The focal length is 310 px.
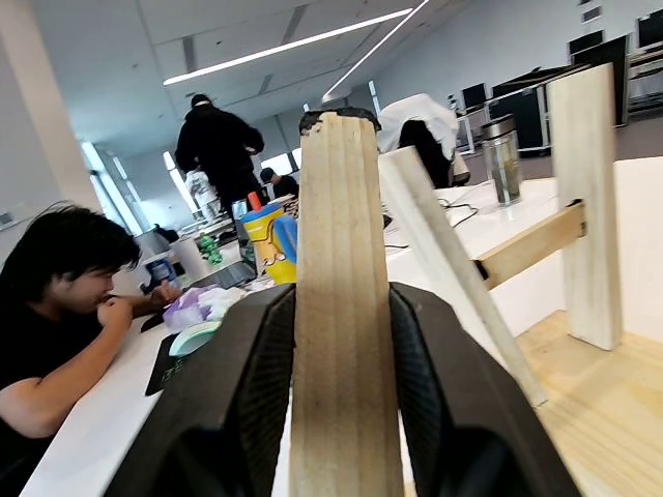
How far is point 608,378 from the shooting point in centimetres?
23.7

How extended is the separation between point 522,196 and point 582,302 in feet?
1.781

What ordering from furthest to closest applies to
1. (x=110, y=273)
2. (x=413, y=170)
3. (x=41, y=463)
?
(x=110, y=273)
(x=41, y=463)
(x=413, y=170)

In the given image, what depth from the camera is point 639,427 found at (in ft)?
0.650

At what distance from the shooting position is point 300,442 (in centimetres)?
8.1

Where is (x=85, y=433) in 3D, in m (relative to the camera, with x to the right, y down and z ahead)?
(-0.410, 0.262, 0.506)

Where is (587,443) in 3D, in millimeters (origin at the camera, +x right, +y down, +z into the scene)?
(161, 111, 202)

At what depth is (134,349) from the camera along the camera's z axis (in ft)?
2.632

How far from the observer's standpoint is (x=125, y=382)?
633 mm

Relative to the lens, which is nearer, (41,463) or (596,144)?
(596,144)

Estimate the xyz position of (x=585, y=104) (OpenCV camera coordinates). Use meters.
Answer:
(0.180, -0.122, 0.228)

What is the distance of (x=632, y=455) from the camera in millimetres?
186

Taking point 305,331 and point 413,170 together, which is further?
point 413,170

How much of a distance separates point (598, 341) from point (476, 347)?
278 millimetres

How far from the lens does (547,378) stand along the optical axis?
0.256 m

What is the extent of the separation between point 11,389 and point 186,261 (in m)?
0.723

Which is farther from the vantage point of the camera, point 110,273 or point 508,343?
point 110,273

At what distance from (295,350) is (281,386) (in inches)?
0.49

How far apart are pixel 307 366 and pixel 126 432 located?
0.527 meters

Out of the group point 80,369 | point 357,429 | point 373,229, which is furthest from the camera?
point 80,369

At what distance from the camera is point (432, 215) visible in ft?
0.640

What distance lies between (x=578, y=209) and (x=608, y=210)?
0.019m

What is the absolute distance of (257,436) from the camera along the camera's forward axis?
62mm
